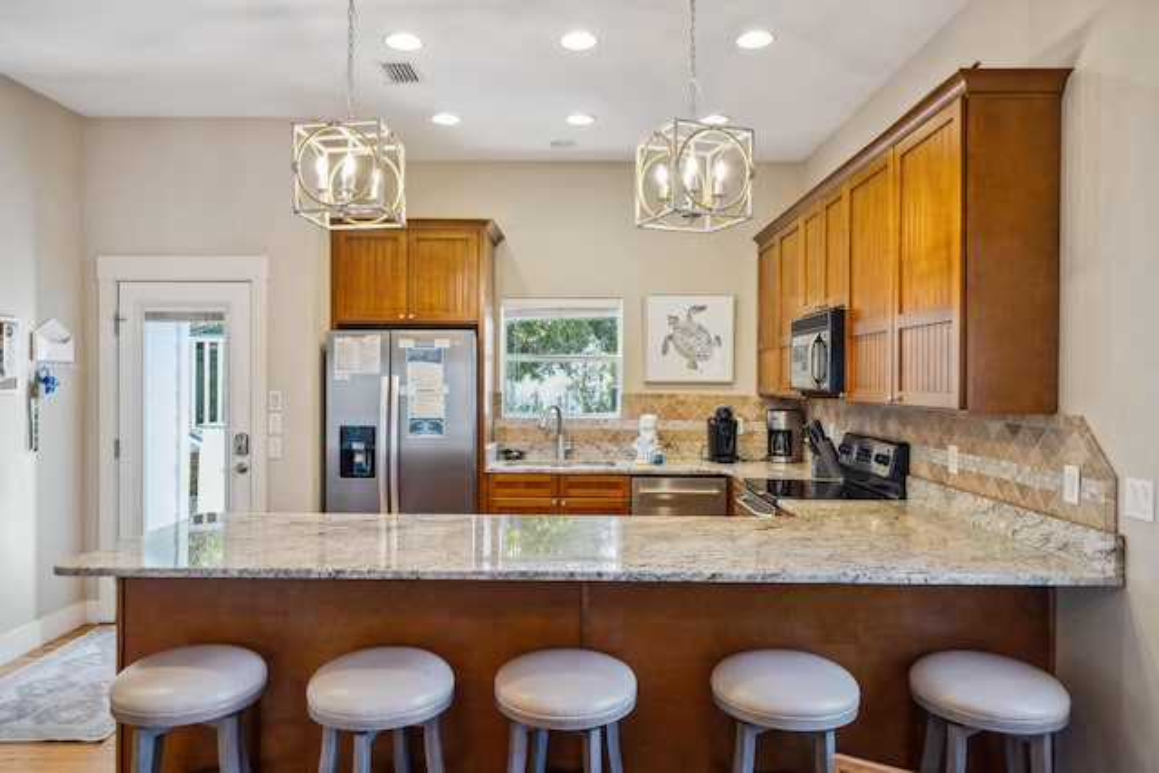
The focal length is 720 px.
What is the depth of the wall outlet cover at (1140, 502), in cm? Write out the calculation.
Endpoints: (1138, 478), (1138, 520)
True size ~ 11.6 cm
Size in the image = 520 - 478 = 42 px
Distance from the camera = focal length * true size / size in the image = 720 * 11.6 / 42 = 198.9 cm
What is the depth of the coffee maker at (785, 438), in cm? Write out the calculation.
Endpoints: (785, 408), (785, 462)
True size ~ 37.1 cm
Size in the image = 462 - 408 = 54 px
Distance from the camera = focal length * true size / size in the image = 720 * 37.1 / 54 = 494.7 cm
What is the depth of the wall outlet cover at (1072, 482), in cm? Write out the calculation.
Endpoints: (1071, 464), (1071, 504)
True size ~ 12.3 cm
Size in the image = 504 - 464 = 40 px
Distance from the camera = focal length * true size / size in the image = 720 * 12.3 / 40 = 221.4 cm
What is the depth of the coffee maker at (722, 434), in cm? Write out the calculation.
Endpoints: (722, 405), (722, 463)
True size ~ 39.7 cm
Size in the image = 463 - 405 = 58 px
Distance from the camera = focal length * true size / size in the image = 720 * 39.7 / 58 = 492.8 cm
